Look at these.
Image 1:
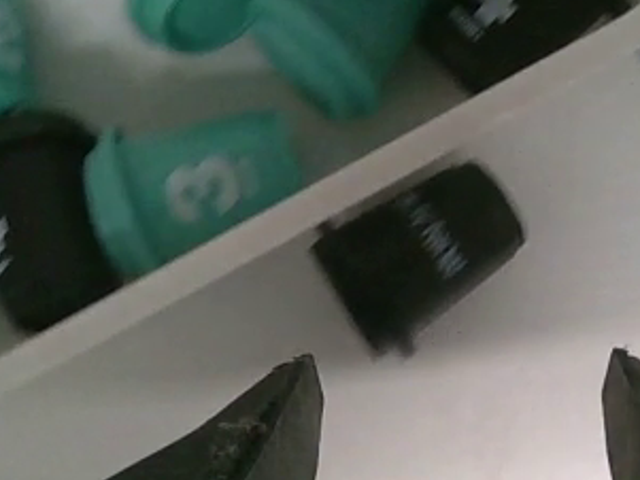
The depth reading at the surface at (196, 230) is 185 mm.
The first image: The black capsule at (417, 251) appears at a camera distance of 176 mm.
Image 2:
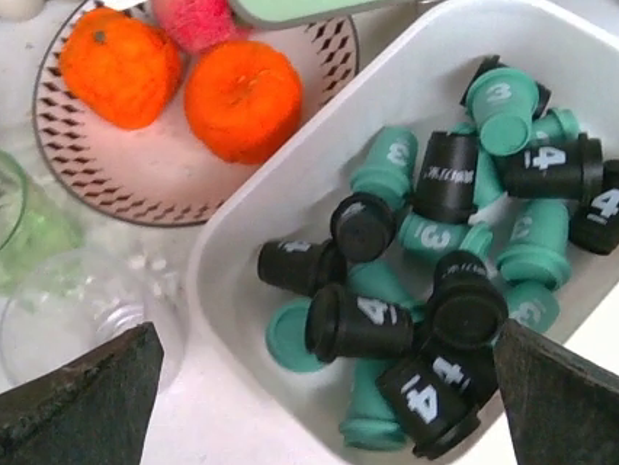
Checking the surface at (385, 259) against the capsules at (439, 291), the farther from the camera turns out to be the surface at (385, 259).
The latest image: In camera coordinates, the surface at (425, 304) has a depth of 283 mm.
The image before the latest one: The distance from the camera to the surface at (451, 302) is 182 mm.
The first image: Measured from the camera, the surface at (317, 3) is 178 mm away.
